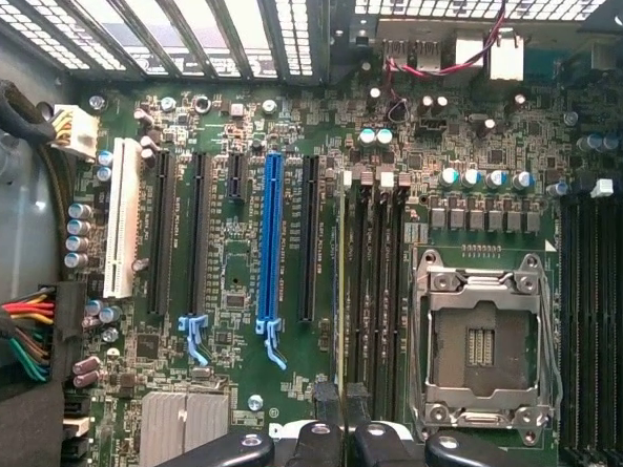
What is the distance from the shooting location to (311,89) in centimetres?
23.7

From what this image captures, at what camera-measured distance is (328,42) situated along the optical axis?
193mm

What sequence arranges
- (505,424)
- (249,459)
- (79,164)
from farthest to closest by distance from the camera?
(79,164) → (505,424) → (249,459)

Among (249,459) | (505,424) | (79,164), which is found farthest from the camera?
(79,164)

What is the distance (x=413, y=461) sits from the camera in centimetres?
8.0

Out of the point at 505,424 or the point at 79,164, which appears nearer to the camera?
the point at 505,424

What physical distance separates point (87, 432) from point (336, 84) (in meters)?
0.239

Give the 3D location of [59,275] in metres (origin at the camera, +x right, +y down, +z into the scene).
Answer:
(-0.143, 0.024, 0.236)

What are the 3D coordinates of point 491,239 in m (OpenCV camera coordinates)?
(0.100, 0.003, 0.227)

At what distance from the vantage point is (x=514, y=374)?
0.717 feet

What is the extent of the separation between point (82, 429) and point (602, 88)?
1.133 feet

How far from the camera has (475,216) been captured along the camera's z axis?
224mm

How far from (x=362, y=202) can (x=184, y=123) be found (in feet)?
0.366

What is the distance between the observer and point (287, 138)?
0.772 feet

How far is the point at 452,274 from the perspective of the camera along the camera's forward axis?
0.222 meters

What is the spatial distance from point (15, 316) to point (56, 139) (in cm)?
8.7

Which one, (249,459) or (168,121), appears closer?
(249,459)

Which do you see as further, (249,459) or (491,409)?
(491,409)

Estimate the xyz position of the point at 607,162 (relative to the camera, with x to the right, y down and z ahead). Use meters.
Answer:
(0.167, -0.040, 0.227)

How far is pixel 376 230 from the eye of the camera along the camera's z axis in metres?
0.227

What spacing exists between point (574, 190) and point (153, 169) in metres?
0.232

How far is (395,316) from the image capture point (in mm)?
224

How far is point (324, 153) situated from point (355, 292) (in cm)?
7.9
